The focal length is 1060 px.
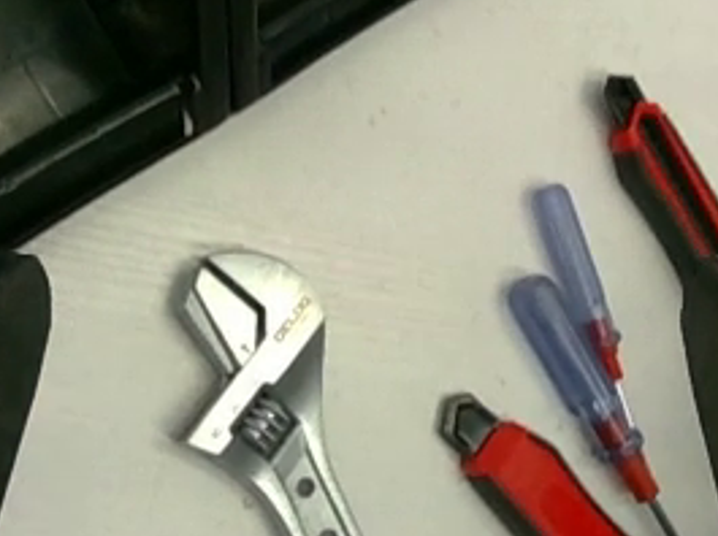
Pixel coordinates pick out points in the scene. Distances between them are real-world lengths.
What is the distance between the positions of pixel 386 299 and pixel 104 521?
12.4 cm

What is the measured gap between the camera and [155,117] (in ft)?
1.04

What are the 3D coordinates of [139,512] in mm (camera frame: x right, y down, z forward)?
(-69, 77, 349)

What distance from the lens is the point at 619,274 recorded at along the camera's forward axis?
44.9 cm

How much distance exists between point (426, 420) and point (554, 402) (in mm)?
60

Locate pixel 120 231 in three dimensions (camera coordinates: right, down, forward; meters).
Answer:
(-0.078, -0.013, 0.351)

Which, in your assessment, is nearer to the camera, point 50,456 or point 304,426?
point 50,456

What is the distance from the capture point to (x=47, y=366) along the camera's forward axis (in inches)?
13.30

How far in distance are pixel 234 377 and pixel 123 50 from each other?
0.11 m

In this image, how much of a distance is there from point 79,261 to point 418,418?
0.14m

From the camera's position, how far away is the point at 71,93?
0.34 m

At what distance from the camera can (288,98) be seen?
38.2 centimetres

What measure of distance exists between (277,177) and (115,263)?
2.59 inches

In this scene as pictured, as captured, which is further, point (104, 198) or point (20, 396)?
point (104, 198)

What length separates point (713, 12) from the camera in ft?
1.61

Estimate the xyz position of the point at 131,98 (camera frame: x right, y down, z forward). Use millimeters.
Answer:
(-68, -51, 316)

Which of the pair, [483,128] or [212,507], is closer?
[212,507]

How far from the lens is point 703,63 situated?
484 mm

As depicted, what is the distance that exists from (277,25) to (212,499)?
0.514ft

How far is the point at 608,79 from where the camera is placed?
1.462 ft

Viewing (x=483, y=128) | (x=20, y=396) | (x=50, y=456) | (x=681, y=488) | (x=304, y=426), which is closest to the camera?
(x=20, y=396)

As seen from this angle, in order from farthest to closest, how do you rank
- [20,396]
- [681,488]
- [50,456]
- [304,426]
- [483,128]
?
1. [681,488]
2. [483,128]
3. [304,426]
4. [50,456]
5. [20,396]

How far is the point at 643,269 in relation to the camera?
1.497ft
